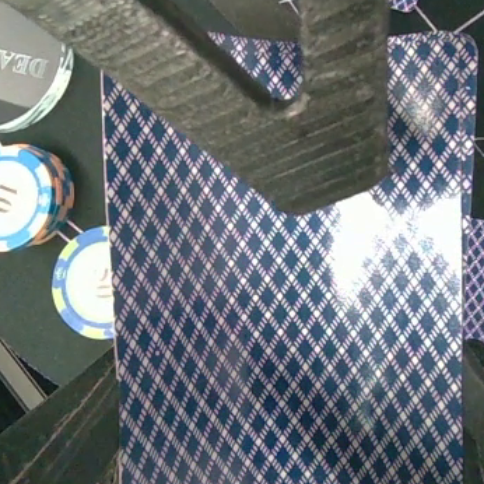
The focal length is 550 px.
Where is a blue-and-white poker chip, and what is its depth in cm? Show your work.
Pixel: (83, 272)
Opposite edges: (78, 235), (85, 336)
Size in the image = √((85 − 78)² + (336 − 235)²) = 101 px
Real size ≈ 3.6 cm
Distance = focal length × real size ÷ size in the image = 550 × 3.6 ÷ 101 = 19.6 cm
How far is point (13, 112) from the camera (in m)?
0.223
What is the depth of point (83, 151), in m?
0.222
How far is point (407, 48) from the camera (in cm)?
8.7
